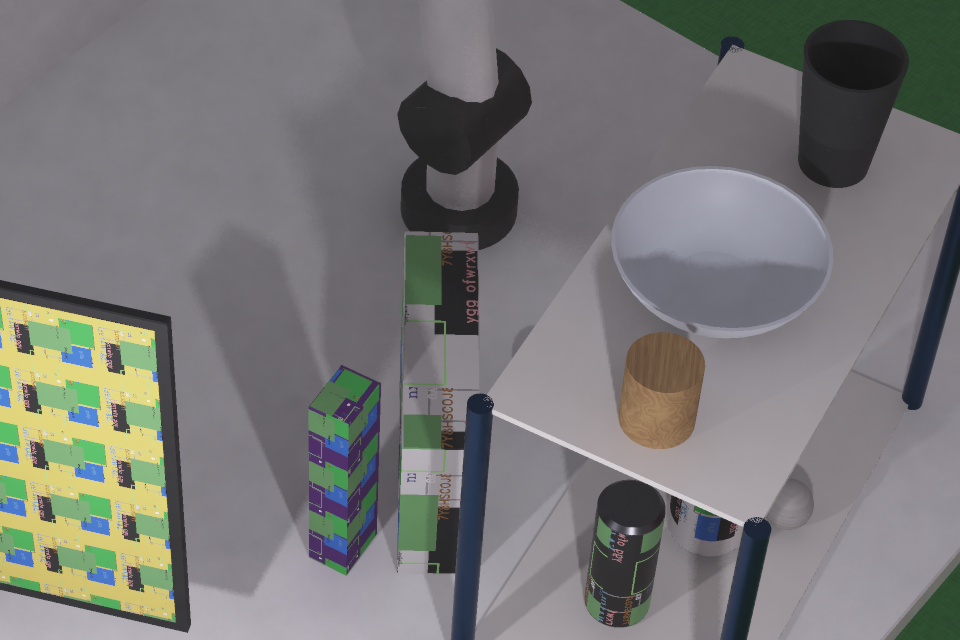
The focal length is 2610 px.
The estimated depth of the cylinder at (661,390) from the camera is 5.8 feet.
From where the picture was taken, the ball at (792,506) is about 7.0 feet away.
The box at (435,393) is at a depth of 6.7 feet.
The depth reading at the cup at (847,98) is 6.2 feet.
